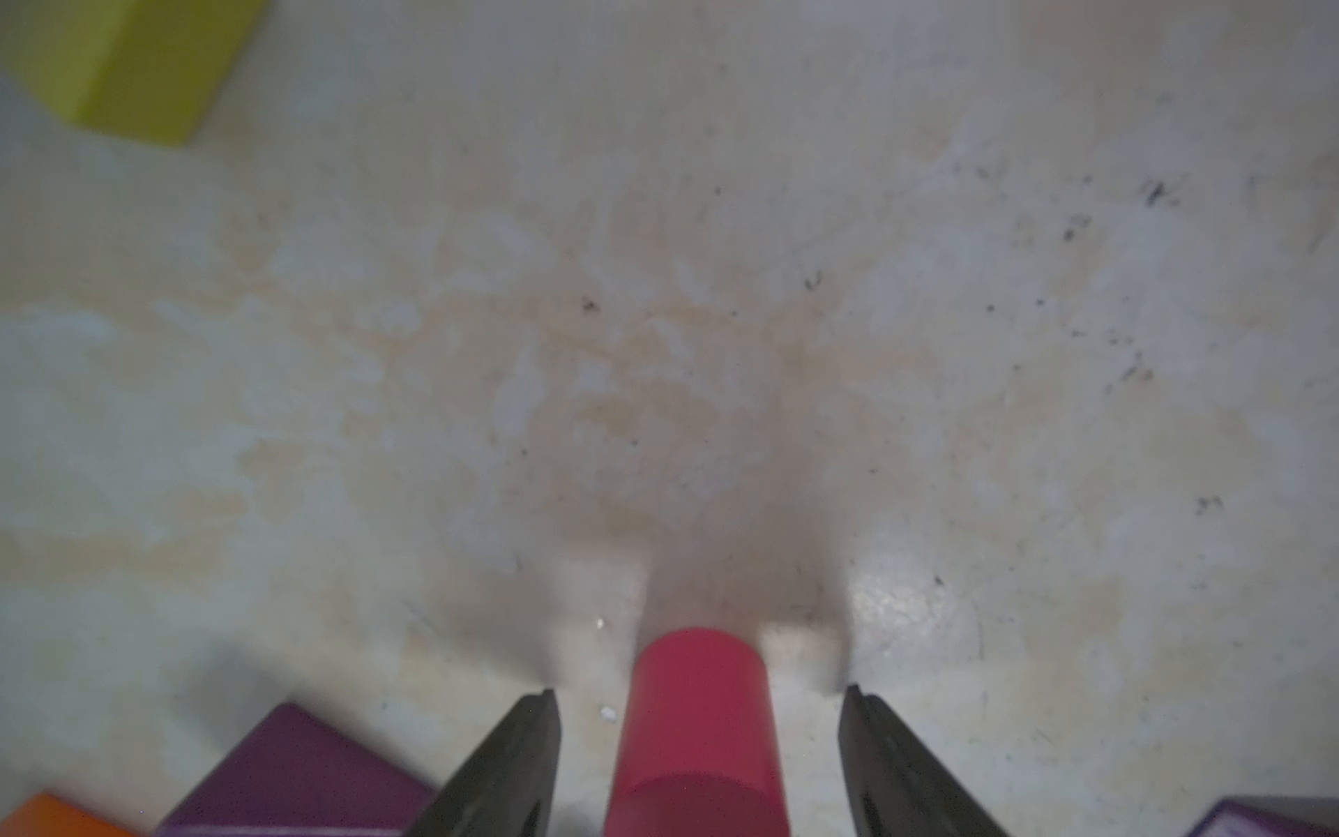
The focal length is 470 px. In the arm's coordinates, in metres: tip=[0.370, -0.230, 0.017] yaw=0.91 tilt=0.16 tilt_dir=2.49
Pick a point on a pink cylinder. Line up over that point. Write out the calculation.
Pink cylinder: pixel (699, 731)
Going straight down, the gripper lands at: (686, 692)
Error right in the picture ≈ 0.002 m
Error up in the picture ≈ 0.018 m, after correcting for the viewing angle (in raw pixels, the point is below the landing spot)
Picture right, in the arm's axes = (cos(yaw), sin(yaw)) = (cos(0.91), sin(0.91)) = (0.614, 0.790)
Picture up, in the arm's axes = (-sin(yaw), cos(yaw)) = (-0.790, 0.614)
Move = error right × picture right + error up × picture up = 0.002 × (0.614, 0.790) + 0.018 × (-0.790, 0.614) = (-0.013, 0.013) m
Target = tip + move = (0.370, -0.230) + (-0.013, 0.013) = (0.357, -0.217) m
Distance to move = √((-0.013)² + 0.013²) = 0.018 m
Lined up before moving (within 0.02 m)? 0.018 < 0.02, so yes
